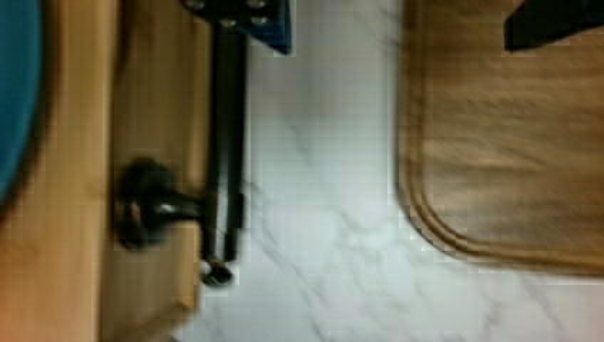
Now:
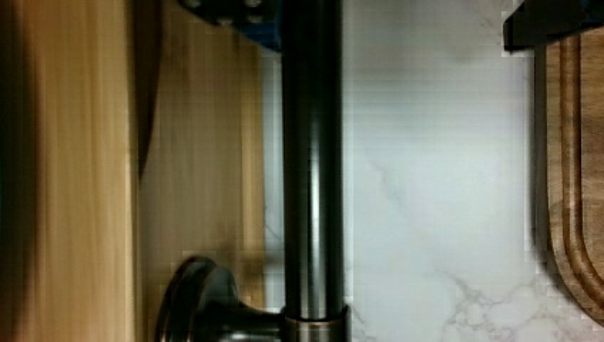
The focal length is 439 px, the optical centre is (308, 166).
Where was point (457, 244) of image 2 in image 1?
[343, 187]
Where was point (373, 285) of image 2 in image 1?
[283, 216]
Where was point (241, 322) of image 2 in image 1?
[172, 196]
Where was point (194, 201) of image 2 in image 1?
[150, 122]
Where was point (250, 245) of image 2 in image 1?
[192, 173]
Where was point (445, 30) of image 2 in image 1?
[345, 36]
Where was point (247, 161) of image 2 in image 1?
[196, 115]
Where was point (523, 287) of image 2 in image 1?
[387, 221]
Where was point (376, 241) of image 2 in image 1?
[287, 183]
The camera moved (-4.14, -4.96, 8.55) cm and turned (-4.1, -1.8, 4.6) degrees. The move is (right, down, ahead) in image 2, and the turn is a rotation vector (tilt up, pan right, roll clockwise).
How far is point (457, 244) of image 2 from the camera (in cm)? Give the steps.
Match in image 1: (343, 187)
Lens distortion: small
With the camera's turn undone = (343, 187) rotated by (4.1, 1.8, -4.6) degrees = (357, 152)
Disparity in x = 357 - 457 = -100 px
Pixels from centre = 357 - 308 = 49 px
Depth = (focal length * move right - pixels from centre * move ahead) / disparity = (439 * (-4.14) - 49 * 8.55) / (-100) = (-1817.46 - 418.95) / (-100) = -2236.41 / (-100) = 22.4 cm
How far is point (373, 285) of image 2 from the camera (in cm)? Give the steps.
Match in image 1: (283, 216)
Lens distortion: small
With the camera's turn undone = (283, 216) rotated by (4.1, 1.8, -4.6) degrees = (300, 186)
Disparity in y = 186 - 285 = -99 px
Pixels from centre = 186 - 166 = 20 px
Depth = (focal length * move down - pixels from centre * move ahead) / disparity = (439 * (-4.96) - 20 * 8.55) / (-99) = (-2177.44 - 171) / (-99) = -2348.44 / (-99) = 23.7 cm
